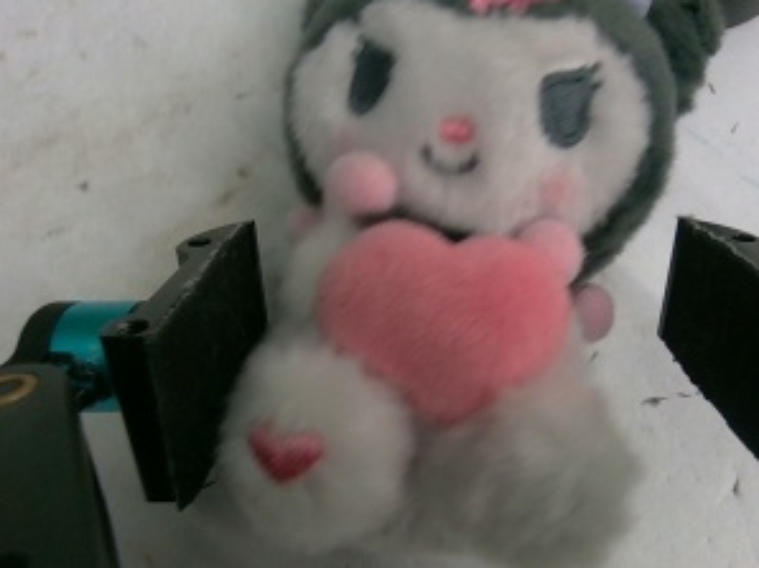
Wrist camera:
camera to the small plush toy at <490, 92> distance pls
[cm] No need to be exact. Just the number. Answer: 7
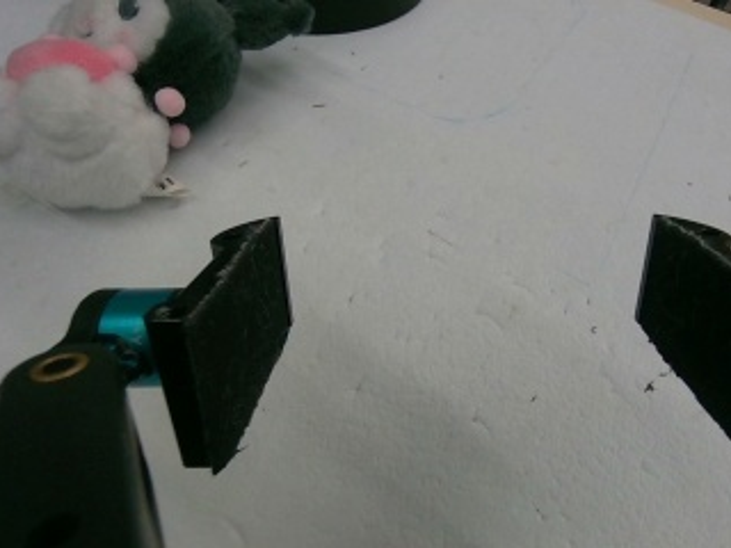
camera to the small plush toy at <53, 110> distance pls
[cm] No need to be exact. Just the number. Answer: 14
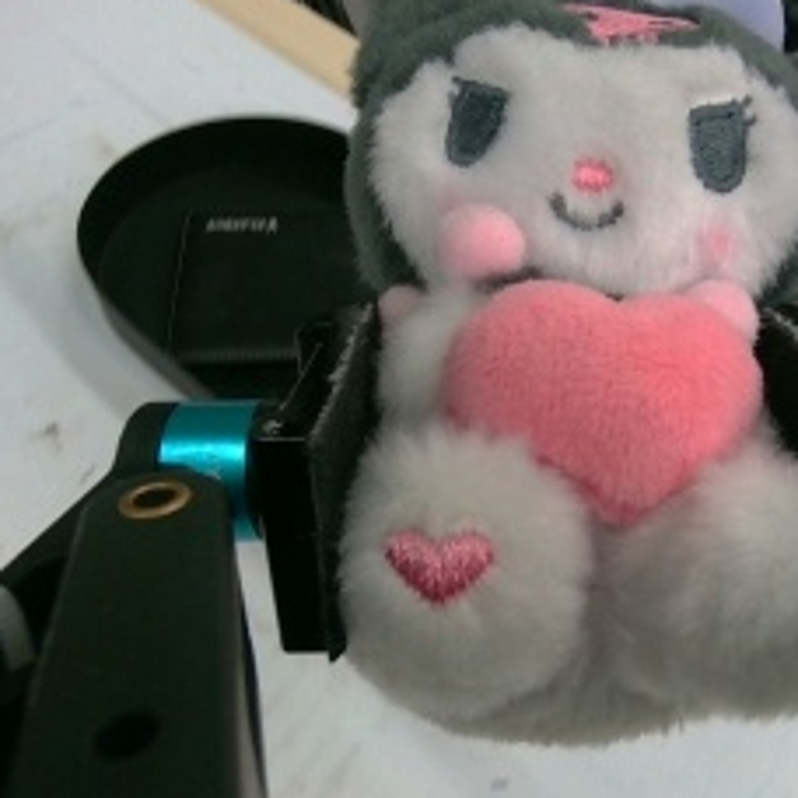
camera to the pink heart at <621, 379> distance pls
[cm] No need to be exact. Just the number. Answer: 8
